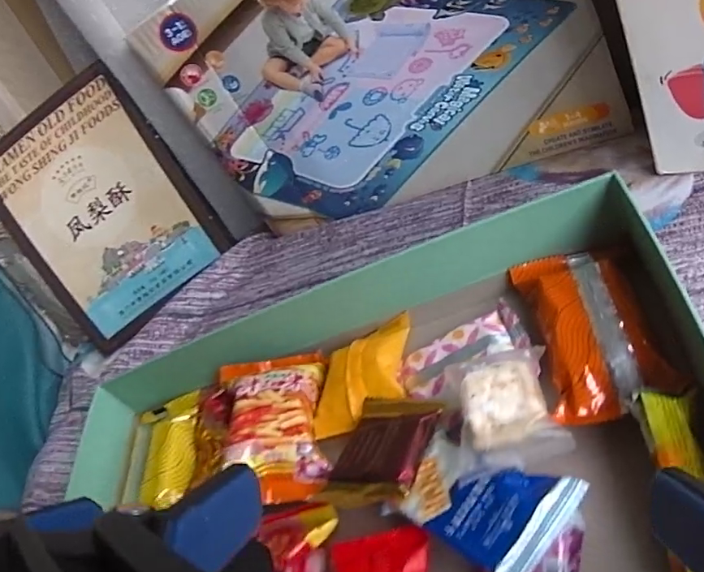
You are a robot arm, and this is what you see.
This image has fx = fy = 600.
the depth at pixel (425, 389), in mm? Measured from the camera, pixel (425, 389) is 318mm away.
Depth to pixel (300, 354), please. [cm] The distance between the lens and pixel (300, 354) is 38.8cm.
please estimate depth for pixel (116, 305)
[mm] Pixel (116, 305) is at a depth of 546mm.
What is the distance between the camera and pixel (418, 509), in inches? Seen from the camera, pixel (418, 509) lies at a depth of 10.2in.
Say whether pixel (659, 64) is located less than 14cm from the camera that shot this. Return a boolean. False
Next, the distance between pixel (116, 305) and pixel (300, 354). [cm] A straight line from pixel (116, 305) to pixel (300, 354) would be 24.9cm long.
